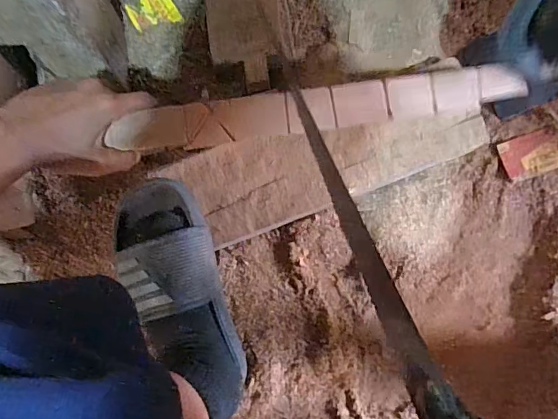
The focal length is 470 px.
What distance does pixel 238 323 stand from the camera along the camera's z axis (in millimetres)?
562

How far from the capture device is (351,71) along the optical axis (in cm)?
64.3

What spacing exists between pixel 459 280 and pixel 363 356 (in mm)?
152

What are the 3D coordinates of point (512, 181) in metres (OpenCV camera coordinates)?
(0.296, -0.035, 0.626)

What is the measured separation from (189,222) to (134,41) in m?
0.276

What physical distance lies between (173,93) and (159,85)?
0.072 ft

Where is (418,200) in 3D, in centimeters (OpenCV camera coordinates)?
(17.4, -1.1, 60.8)

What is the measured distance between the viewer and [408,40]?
2.111 feet

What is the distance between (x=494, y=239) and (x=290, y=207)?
268 mm

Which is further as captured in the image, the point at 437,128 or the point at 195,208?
the point at 437,128

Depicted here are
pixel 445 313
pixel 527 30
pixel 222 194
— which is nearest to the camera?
pixel 527 30

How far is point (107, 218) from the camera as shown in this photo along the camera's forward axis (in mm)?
579

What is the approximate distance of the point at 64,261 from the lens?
1.883 ft

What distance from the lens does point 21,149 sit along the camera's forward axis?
0.339m

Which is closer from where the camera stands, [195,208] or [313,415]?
[195,208]

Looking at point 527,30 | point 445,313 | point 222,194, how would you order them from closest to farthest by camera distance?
point 527,30
point 222,194
point 445,313

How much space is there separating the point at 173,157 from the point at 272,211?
13.6 cm

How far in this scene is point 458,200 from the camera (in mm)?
614

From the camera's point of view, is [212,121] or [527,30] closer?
[527,30]

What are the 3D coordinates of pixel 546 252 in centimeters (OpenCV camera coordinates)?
(32.6, 5.2, 60.3)

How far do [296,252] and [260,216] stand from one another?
0.076 meters

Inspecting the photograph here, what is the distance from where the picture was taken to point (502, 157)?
24.72 inches

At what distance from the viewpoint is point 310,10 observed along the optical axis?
0.632m
